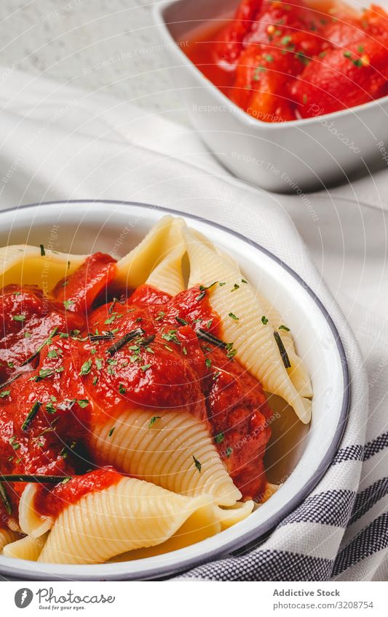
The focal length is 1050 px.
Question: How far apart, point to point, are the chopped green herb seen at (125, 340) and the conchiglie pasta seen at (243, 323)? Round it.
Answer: 4 centimeters.

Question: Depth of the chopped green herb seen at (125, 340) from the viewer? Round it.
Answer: 27 centimeters.

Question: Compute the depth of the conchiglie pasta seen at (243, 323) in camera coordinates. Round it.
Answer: 30 centimeters.

